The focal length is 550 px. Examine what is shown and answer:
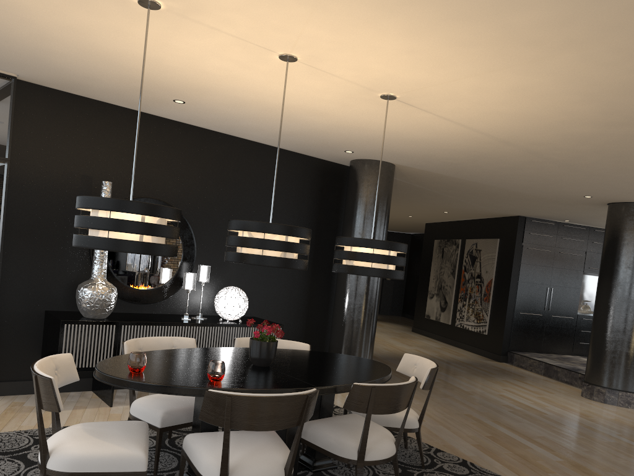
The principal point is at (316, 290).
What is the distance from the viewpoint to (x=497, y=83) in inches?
138

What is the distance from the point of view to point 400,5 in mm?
2614

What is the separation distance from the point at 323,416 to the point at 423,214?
846cm

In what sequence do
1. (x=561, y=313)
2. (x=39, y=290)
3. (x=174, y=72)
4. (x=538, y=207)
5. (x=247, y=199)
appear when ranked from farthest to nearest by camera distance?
1. (x=561, y=313)
2. (x=538, y=207)
3. (x=247, y=199)
4. (x=39, y=290)
5. (x=174, y=72)

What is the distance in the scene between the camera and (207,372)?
298 centimetres

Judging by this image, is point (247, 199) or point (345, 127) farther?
point (247, 199)

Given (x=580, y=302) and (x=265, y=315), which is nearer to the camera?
(x=265, y=315)

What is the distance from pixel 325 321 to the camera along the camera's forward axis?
7015 millimetres

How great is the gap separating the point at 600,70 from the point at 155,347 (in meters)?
3.35

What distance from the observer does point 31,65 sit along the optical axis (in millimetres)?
4218

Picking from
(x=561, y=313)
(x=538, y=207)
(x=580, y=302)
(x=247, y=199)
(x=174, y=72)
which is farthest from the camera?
(x=580, y=302)

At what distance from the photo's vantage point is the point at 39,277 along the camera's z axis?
16.1ft

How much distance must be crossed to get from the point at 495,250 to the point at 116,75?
26.7 feet

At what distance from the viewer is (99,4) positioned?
298 centimetres

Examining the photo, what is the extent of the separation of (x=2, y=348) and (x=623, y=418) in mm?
6830

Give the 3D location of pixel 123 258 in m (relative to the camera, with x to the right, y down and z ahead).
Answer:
(-1.89, -0.31, 5.33)

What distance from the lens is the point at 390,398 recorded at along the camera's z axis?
3.27 m

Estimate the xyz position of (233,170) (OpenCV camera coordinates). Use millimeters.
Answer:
(-917, -1313, 5973)

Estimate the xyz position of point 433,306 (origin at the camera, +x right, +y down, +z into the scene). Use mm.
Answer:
(2723, 374, 12754)

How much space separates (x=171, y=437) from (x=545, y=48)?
11.7ft

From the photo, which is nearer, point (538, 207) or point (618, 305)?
point (618, 305)

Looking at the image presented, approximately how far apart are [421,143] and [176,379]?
11.6ft

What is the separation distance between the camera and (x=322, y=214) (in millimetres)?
6798
